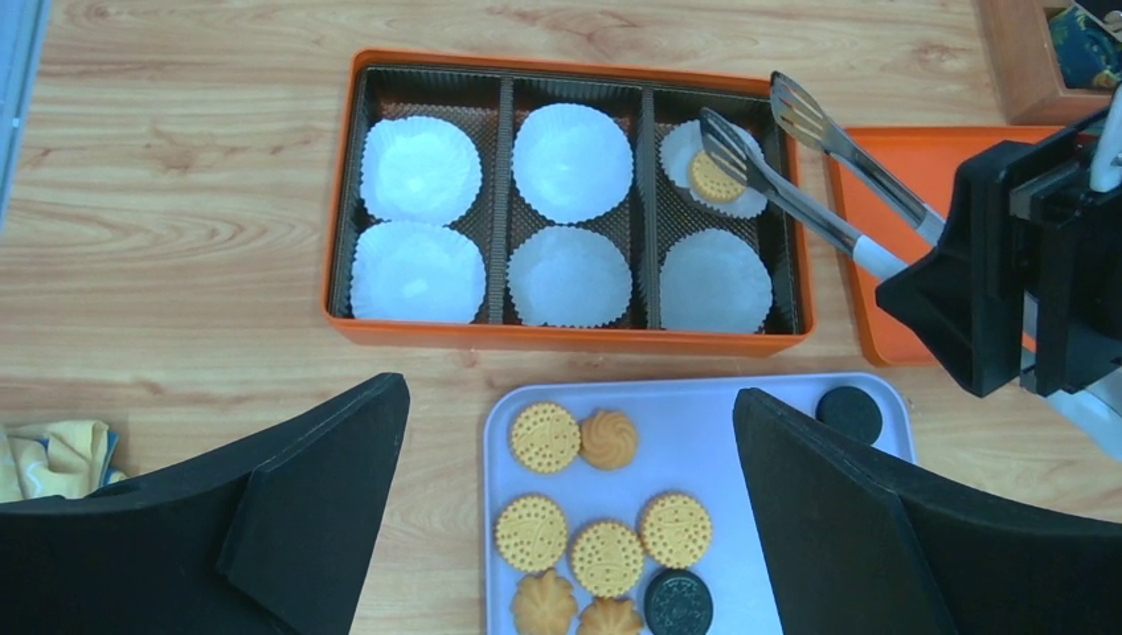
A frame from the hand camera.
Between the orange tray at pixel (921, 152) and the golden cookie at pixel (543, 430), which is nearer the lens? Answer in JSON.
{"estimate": "golden cookie"}
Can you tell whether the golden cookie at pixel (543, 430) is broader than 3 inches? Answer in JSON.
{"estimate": false}
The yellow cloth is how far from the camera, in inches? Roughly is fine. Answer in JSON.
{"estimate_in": 13}
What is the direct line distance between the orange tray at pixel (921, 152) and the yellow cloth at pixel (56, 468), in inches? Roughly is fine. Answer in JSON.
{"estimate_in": 26}
